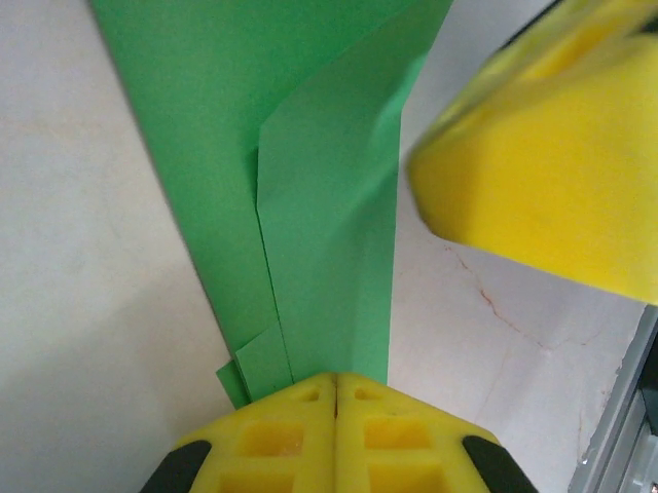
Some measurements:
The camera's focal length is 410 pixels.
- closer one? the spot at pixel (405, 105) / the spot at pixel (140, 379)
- The spot at pixel (140, 379).
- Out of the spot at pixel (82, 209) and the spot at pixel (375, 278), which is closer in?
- The spot at pixel (82, 209).
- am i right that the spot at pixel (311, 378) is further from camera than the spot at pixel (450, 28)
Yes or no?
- No.
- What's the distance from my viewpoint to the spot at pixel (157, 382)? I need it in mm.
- 72mm.
